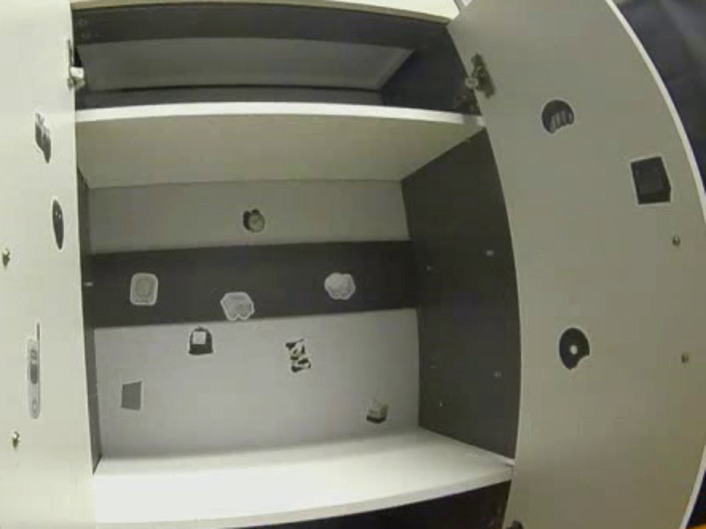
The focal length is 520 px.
Input: Please report the distance between the lens and the spot at (141, 499). A rough figure will do.
Output: 0.43m
Input: Please report the distance between the lens and the spot at (270, 260). A rough figure will do.
Output: 0.75m
Input: Please report the distance between the lens and the spot at (136, 520). A rough figure will do.
Output: 0.37m
Input: Please report the distance between the lens and the spot at (491, 169). A rough figure will do.
Output: 0.61m
Input: Please report the distance between the lens and the spot at (505, 397). A rough figure will do.
Output: 0.58m
Input: Please report the distance between the lens and the spot at (521, 300). A rough figure will do.
Output: 0.54m
Input: How far away from the viewer does the spot at (141, 8) sit? A rough figure will do.
Output: 0.48m
